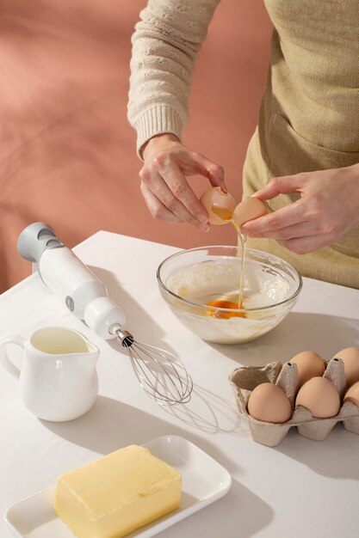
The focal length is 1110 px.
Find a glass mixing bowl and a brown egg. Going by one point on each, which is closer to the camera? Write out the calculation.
Glass mixing bowl: pixel (224, 284), depth ≈ 135.8 cm
Brown egg: pixel (269, 404), depth ≈ 108.3 cm
Depths: 108.3 < 135.8
Closer: brown egg
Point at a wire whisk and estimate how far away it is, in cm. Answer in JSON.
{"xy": [157, 370], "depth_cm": 121.4}
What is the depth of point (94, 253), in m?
1.495
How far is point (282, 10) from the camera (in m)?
1.419
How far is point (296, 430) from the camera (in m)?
1.121
